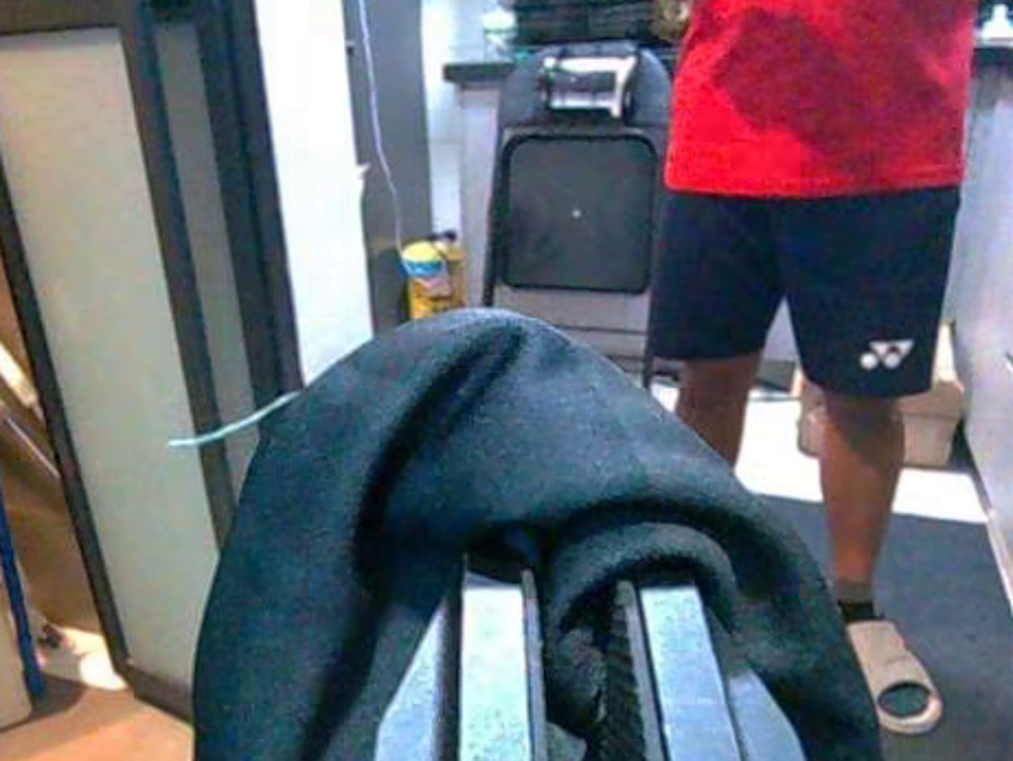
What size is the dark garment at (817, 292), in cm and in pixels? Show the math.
Actual span ≈ 34.4 cm
Edges: (654, 292), (943, 292)
Span in pixels = 943 - 654 = 289 px
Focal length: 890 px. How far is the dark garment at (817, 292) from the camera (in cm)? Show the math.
Depth = focal length · actual span / span in pixels = 890 · 34.4 / 289 = 105.9 cm
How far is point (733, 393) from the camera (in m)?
1.249
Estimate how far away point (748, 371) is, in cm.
123.1
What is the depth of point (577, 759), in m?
0.089
